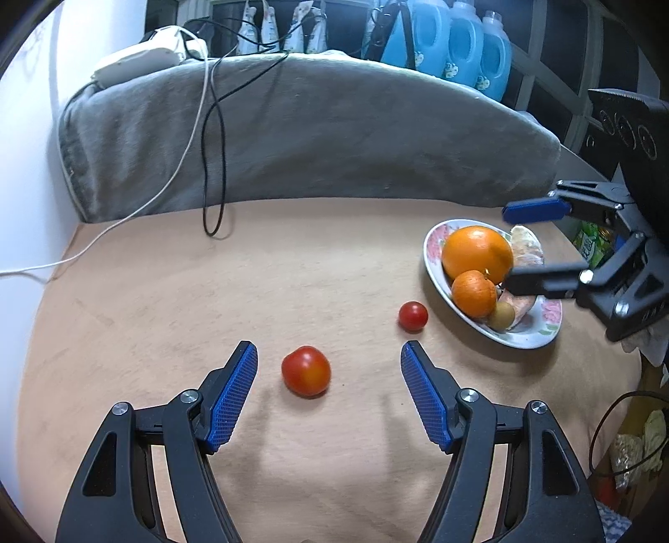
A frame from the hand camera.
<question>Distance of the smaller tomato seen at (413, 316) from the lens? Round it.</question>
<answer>The camera is 20 cm from the smaller tomato seen at (413, 316).</answer>
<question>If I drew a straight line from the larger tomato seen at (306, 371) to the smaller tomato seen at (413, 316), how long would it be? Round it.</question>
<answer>Somewhere around 10 cm.</answer>
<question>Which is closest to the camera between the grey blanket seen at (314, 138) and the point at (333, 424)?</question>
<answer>The point at (333, 424) is closer.</answer>
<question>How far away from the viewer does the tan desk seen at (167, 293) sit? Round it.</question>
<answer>20 cm, roughly.</answer>
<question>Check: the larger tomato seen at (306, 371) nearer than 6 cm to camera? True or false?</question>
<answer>false</answer>
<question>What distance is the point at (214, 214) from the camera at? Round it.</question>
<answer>Around 29 cm.</answer>
